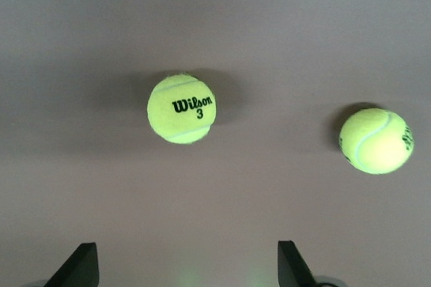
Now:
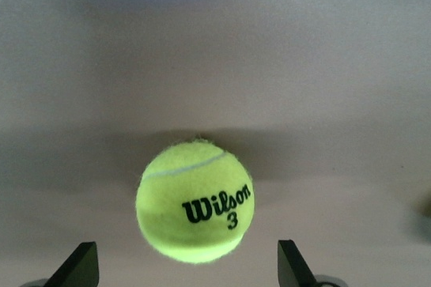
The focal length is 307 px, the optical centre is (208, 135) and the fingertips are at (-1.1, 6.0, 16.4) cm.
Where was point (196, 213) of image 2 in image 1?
[179, 107]
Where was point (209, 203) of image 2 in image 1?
[186, 102]
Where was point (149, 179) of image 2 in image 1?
[154, 92]
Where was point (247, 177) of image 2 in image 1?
[211, 94]
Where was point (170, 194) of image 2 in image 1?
[165, 98]
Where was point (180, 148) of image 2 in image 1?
[172, 77]
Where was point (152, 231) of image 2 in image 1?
[155, 120]
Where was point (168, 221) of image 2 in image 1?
[163, 112]
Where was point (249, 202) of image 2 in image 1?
[211, 107]
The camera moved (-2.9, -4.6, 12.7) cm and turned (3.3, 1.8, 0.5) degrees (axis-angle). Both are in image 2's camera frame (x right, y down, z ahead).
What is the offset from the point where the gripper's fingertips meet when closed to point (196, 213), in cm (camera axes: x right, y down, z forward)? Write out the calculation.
Match in image 1: (179, 107)
Lens distortion: small
Without the rotation = (179, 107) rotated by (-3.3, -1.8, -0.5) degrees = (169, 125)
Shift in y = 125 - 213 = -88 px
Pixels from centre = 125 - 135 = -10 px
Depth = (focal length * move down - pixels from centre * move ahead) / shift = (307 * (-4.6) - (-10) * 12.7) / (-88) = (-1412.2 - (-127)) / (-88) = -1285.2 / (-88) = 14.6 cm
Right of the camera = (x - centre x) * depth / focal length = (196 - 208) * 14.6 / 307 = -0.6 cm
Down from the camera = (y - centre y) * depth / focal length = (213 - 135) * 14.6 / 307 = 3.7 cm
From the fingertips = (right, down, depth) - fingertips = (-0.6, 3.7, 14.6) - (-1.1, 6.0, 16.4) = (0.5, -2.3, -1.8) cm
Is that point where the fingertips would close? no
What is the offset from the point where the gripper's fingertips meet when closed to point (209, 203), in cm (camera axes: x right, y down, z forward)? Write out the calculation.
Match in image 1: (186, 102)
Lens distortion: small
Without the rotation = (186, 102) rotated by (-3.3, -1.8, -0.5) degrees = (176, 120)
Shift in y = 120 - 203 = -83 px
Pixels from centre = 120 - 135 = -15 px
Depth = (focal length * move down - pixels from centre * move ahead) / shift = (307 * (-4.6) - (-15) * 12.7) / (-83) = (-1412.2 - (-190.5)) / (-83) = -1221.7 / (-83) = 14.7 cm
Right of the camera = (x - centre x) * depth / focal length = (209 - 208) * 14.7 / 307 = 0.0 cm
Down from the camera = (y - centre y) * depth / focal length = (203 - 135) * 14.7 / 307 = 3.3 cm
From the fingertips = (right, down, depth) - fingertips = (0.0, 3.3, 14.7) - (-1.1, 6.0, 16.4) = (1.1, -2.7, -1.7) cm
Is that point where the fingertips would close? no
